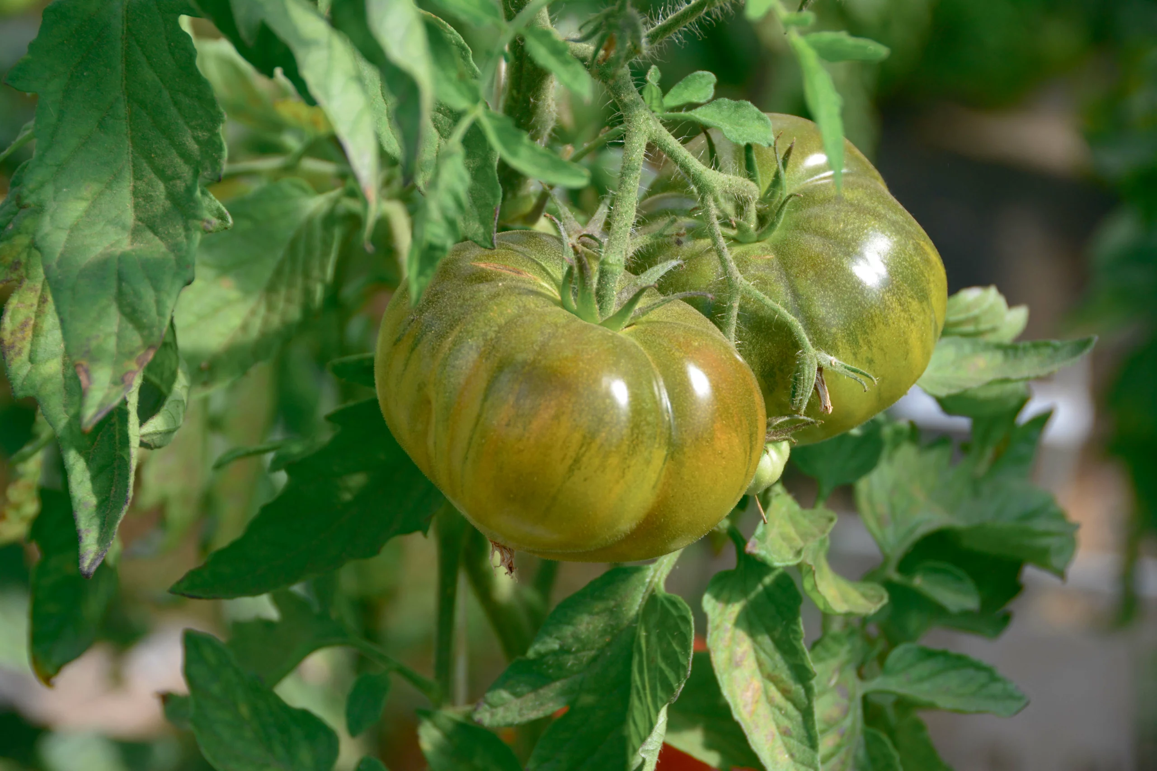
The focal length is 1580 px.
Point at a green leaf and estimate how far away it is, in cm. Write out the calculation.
Position in the image: (325, 512)
Edges: (186, 595), (406, 457)
Apparent size = sqrt((406 - 186)**2 + (595 - 457)**2) = 260 px
True size ~ 7.0 cm
Depth = focal length * true size / apparent size = 1580 * 7.0 / 260 = 42.5 cm
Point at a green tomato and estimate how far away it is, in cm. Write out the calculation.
Position in the image: (566, 408)
Edges: (382, 325), (743, 488)
Apparent size = sqrt((743 - 382)**2 + (488 - 325)**2) = 396 px
True size ~ 8.7 cm
Depth = focal length * true size / apparent size = 1580 * 8.7 / 396 = 34.7 cm
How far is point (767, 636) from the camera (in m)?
0.420
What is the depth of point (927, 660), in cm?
47.1
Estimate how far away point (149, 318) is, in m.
0.352
